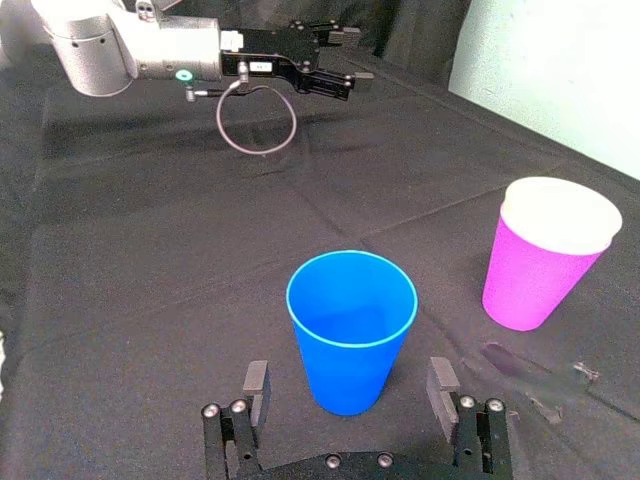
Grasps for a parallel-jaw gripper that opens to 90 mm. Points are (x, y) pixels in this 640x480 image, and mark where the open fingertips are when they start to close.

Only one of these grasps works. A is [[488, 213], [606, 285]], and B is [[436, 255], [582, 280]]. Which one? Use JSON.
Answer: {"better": "A", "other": "finger_hits_object"}

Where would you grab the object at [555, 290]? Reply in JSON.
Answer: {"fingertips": [[478, 220], [617, 272]]}

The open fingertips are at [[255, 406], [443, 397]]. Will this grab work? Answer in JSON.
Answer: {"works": false, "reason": "slips"}

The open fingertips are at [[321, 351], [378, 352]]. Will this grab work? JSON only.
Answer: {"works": false, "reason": "too_narrow"}

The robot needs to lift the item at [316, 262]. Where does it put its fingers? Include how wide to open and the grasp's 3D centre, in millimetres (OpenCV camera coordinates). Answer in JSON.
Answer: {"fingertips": [[269, 321], [430, 336]], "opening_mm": 86, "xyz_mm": [13, 44, 210]}

